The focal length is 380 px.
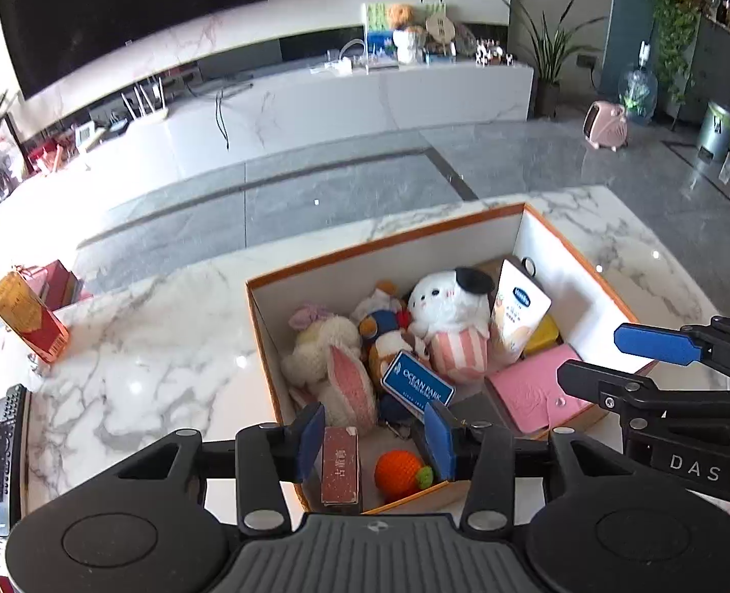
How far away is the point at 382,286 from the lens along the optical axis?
0.376 meters

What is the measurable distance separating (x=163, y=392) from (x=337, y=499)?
272mm

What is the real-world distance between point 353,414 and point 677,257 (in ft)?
4.562

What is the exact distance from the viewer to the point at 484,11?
4.755ft

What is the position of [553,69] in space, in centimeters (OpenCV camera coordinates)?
(97.2, -121.5, 156.3)

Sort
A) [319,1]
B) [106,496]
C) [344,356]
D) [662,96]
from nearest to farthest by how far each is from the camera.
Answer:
[106,496], [344,356], [319,1], [662,96]

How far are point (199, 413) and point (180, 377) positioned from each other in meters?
0.057

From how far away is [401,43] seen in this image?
1.435m

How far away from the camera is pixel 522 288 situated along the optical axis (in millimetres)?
308

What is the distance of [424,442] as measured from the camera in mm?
311

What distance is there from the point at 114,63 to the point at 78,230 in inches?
31.94

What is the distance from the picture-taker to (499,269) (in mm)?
403

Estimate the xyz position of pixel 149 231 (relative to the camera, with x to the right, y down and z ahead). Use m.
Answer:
(-0.851, -0.266, 1.316)

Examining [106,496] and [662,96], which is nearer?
[106,496]

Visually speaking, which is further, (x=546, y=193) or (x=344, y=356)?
(x=546, y=193)

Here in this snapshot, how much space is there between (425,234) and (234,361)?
0.809 feet

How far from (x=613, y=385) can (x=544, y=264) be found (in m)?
0.254

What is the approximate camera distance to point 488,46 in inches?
58.91

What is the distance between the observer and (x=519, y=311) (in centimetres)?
31.6

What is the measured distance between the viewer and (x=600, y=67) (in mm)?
1753

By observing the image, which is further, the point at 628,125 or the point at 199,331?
the point at 628,125

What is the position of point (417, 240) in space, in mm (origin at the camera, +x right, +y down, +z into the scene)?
(49, -53, 355)

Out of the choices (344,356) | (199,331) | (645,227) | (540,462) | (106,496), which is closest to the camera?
(106,496)
